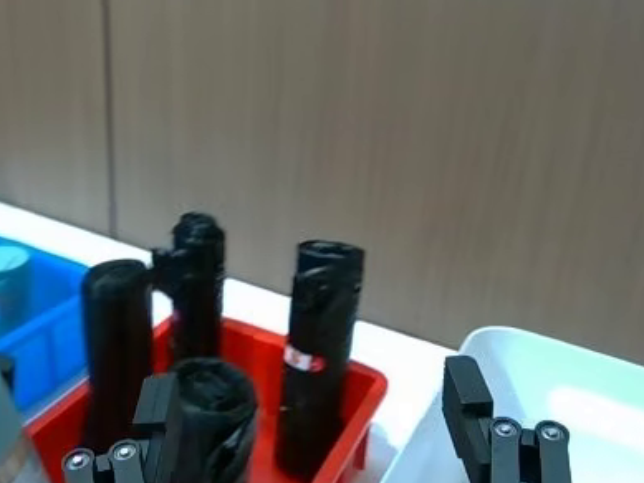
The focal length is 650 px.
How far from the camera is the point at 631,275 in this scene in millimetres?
546

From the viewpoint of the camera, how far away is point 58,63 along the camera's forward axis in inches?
28.03

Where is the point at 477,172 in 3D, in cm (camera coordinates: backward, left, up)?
(-56.5, -13.4, 6.0)

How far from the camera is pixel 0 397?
21.3cm

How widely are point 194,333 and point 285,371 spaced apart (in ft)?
0.25

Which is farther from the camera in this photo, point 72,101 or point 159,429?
point 72,101

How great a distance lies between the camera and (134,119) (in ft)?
2.29

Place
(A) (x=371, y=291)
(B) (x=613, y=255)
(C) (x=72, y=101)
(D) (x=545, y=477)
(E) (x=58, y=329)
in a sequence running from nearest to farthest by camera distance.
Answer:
(D) (x=545, y=477) → (E) (x=58, y=329) → (B) (x=613, y=255) → (A) (x=371, y=291) → (C) (x=72, y=101)

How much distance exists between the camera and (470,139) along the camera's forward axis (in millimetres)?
556

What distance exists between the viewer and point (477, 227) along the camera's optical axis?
58.4 centimetres

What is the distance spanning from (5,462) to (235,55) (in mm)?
481

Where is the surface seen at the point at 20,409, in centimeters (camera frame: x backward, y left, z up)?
(-49.5, 22.8, -12.7)

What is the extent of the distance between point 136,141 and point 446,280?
0.36 metres

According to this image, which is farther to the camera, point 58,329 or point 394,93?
point 394,93

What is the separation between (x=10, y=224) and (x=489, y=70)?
591mm

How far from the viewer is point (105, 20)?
2.181 feet

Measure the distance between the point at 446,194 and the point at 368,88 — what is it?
117 millimetres

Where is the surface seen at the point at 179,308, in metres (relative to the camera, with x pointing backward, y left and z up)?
(-0.468, 0.102, -0.047)

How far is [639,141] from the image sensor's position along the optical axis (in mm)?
502

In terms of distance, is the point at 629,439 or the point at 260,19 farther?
the point at 260,19

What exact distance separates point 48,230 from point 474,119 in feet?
1.72

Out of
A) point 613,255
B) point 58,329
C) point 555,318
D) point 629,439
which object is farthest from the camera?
point 555,318

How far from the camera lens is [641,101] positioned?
0.49 metres
